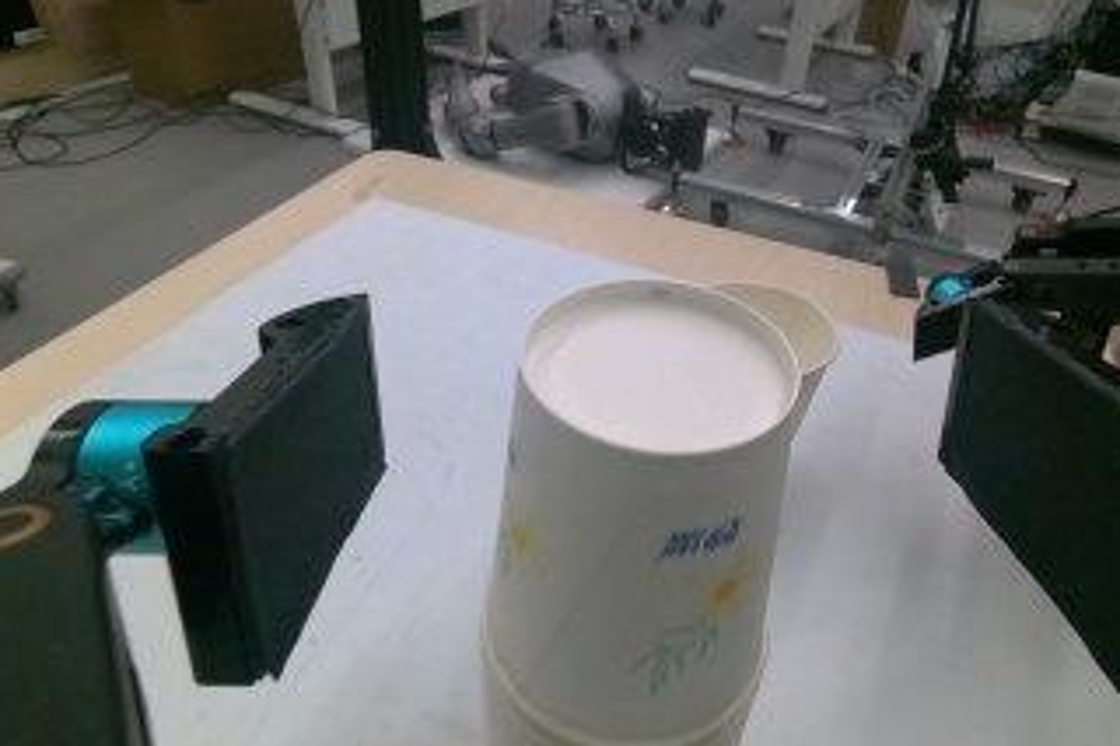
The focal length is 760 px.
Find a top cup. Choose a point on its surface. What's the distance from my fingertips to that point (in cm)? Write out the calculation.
Where the fingertips would meet: at (659, 382), depth ≈ 11.4 cm
Top cup: at (642, 492), depth ≈ 13.3 cm
Ahead = object depth − fingertip depth = 13.3 − 11.4 = 1.9 cm
Right of the fingertips ≈ -0.1 cm
Down from the fingertips ≈ 2.0 cm
Distance = √(ahead² + right² + down²) = √(1.9² + (-0.1)² + 2.0²) = 2.8 cm
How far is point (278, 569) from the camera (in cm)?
7.4
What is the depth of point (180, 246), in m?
1.643
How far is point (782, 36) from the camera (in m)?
3.180
